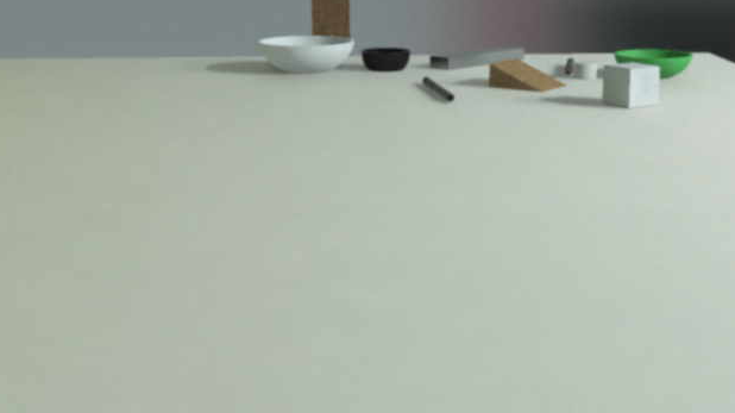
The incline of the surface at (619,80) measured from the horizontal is 90°.
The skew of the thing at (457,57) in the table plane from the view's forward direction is 47°.
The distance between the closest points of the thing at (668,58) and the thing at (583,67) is 0.8 inches.
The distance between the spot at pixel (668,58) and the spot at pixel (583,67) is 3.4 inches.
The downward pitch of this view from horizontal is 14°.
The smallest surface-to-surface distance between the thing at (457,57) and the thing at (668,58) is 5.8 inches.
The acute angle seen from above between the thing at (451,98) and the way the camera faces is 8°.
